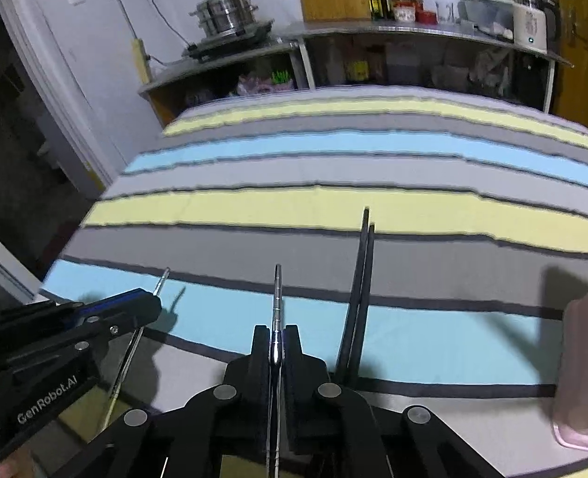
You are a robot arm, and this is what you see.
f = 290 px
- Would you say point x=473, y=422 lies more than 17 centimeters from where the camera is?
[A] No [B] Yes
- [A] No
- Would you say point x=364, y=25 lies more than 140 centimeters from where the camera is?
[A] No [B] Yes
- [A] No
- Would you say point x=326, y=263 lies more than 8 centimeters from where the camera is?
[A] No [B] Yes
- [B] Yes
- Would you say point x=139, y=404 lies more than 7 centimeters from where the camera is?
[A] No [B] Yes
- [B] Yes
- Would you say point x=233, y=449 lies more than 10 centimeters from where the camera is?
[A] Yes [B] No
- [B] No
